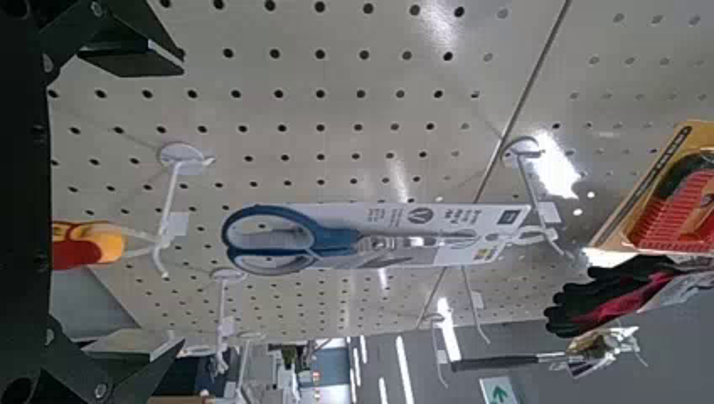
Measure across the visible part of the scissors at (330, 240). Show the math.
Physical span ≈ 17.5 cm
Endpoints: (223, 240), (475, 240)
Span in pixels = 475 - 223 = 252 px
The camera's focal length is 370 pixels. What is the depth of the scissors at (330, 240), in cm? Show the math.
Distance = focal length · physical span / span in pixels = 370 · 17.5 / 252 = 25.7 cm
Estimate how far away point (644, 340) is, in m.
1.62
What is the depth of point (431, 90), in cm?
26.7
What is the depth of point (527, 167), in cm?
34.0
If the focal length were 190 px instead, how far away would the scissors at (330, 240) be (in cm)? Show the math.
Distance = focal length · physical span / span in pixels = 190 · 17.5 / 252 = 13.2 cm
